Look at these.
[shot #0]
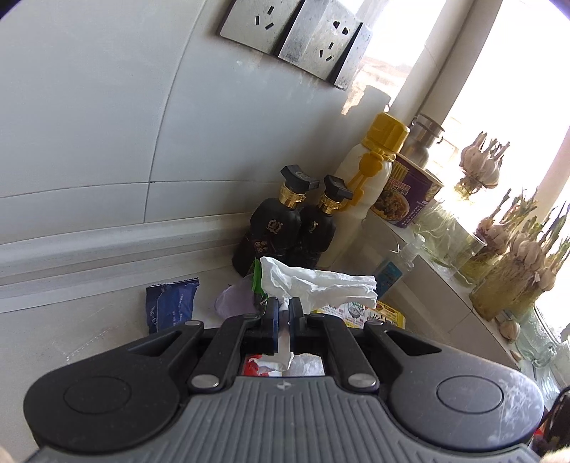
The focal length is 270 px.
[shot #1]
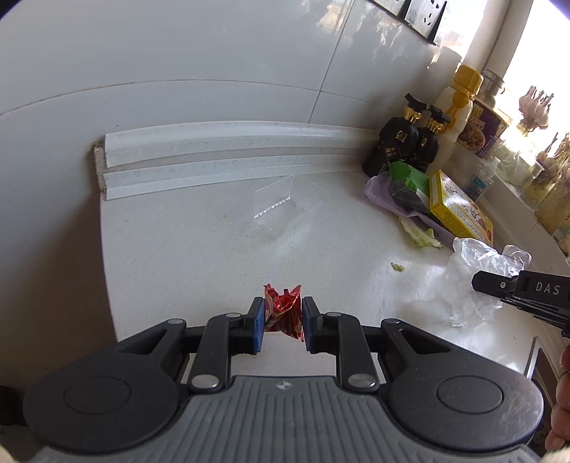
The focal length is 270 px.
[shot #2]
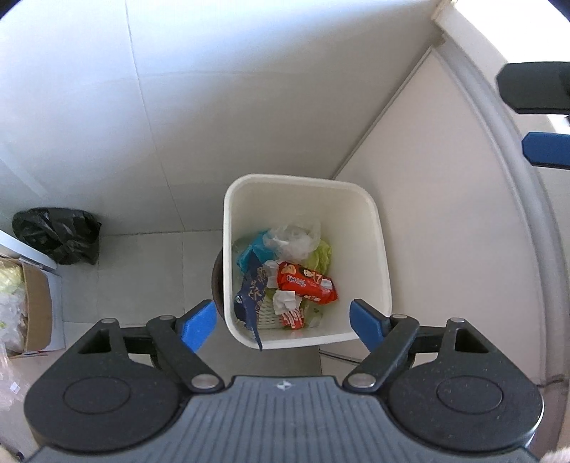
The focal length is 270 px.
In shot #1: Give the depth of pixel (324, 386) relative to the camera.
~0.058 m
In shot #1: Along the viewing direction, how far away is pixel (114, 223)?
~0.205 m
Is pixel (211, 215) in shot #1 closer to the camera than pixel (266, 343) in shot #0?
no
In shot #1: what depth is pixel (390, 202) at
~0.344 m
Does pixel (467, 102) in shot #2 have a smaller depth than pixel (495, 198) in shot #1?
yes
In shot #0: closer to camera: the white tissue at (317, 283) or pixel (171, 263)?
the white tissue at (317, 283)
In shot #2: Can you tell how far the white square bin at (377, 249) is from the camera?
~0.354 m
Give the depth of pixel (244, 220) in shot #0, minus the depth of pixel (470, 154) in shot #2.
0.123 m
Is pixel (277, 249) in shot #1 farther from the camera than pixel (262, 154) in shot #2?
no
